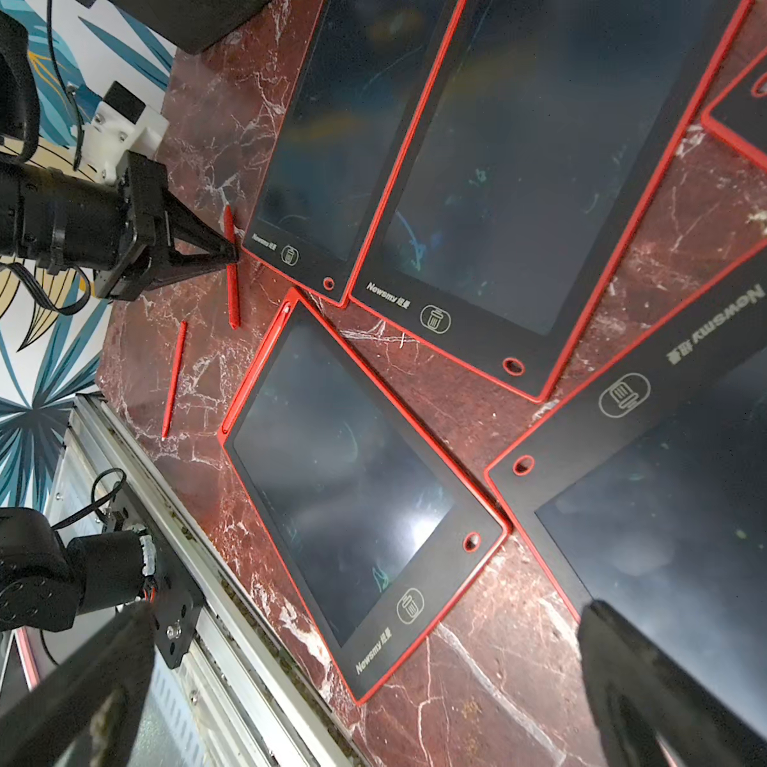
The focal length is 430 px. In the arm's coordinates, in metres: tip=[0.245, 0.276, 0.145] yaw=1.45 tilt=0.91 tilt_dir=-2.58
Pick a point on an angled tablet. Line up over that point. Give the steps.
Angled tablet: pixel (567, 91)
Spot straight below the gripper: (547, 545)
Gap right in the image ≈ 0.027 m
Gap up in the image ≈ 0.200 m
Image right, in the arm's axes = (cos(yaw), sin(yaw)) = (cos(1.45), sin(1.45)) = (0.121, 0.993)
Image up, in the arm's axes = (-sin(yaw), cos(yaw)) = (-0.993, 0.121)
Move = gap right * image right + gap up * image up = 0.027 * (0.121, 0.993) + 0.200 * (-0.993, 0.121) = (-0.195, 0.051) m
Goal = tip + move = (0.245, 0.276) + (-0.195, 0.051) = (0.050, 0.327) m
Length of the move = sqrt((-0.195)^2 + 0.051^2) = 0.202 m
Lined up before the move (within 0.02 m)? 0.202 >= 0.02, so no
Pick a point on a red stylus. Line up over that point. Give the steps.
Red stylus: pixel (176, 369)
Spot straight below the gripper: (547, 545)
Gap right in the image ≈ -0.354 m
Gap up in the image ≈ 0.122 m
Image right, in the arm's axes = (cos(yaw), sin(yaw)) = (cos(1.45), sin(1.45)) = (0.121, 0.993)
Image up, in the arm's axes = (-sin(yaw), cos(yaw)) = (-0.993, 0.121)
Move = gap right * image right + gap up * image up = -0.354 * (0.121, 0.993) + 0.122 * (-0.993, 0.121) = (-0.164, -0.337) m
Goal = tip + move = (0.245, 0.276) + (-0.164, -0.337) = (0.081, -0.061) m
Length of the move = sqrt((-0.164)^2 + (-0.337)^2) = 0.375 m
Lined up before the move (within 0.02 m)? 0.375 >= 0.02, so no
